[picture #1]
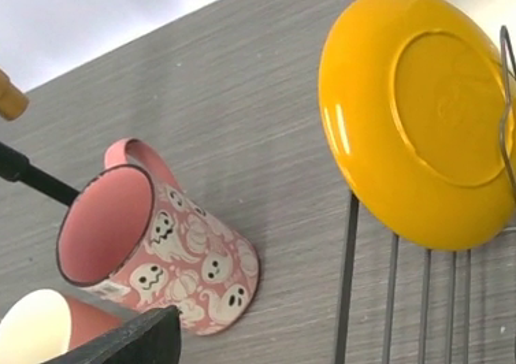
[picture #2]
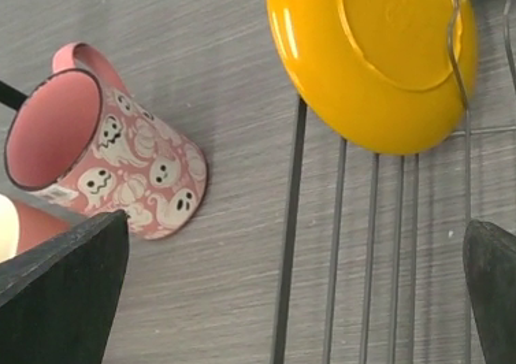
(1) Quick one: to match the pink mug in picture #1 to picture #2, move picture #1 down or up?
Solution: up
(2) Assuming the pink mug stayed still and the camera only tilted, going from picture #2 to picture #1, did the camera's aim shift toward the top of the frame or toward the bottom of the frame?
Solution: toward the top of the frame
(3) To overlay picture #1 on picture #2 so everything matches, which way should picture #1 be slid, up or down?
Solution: up
